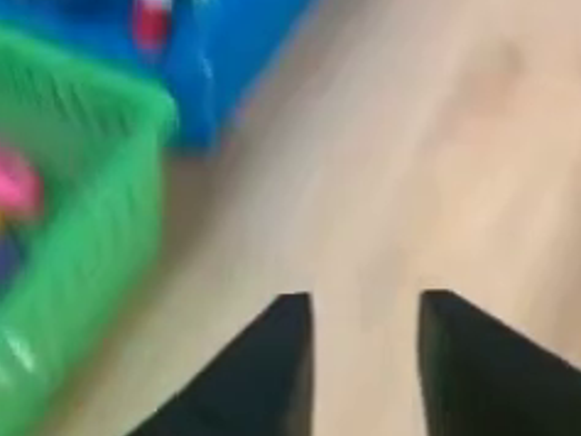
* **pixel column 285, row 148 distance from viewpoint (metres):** 0.244
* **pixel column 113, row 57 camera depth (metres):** 0.194
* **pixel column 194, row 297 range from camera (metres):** 0.218
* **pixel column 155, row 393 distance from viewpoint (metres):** 0.204
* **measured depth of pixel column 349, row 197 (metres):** 0.232
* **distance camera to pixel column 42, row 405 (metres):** 0.204
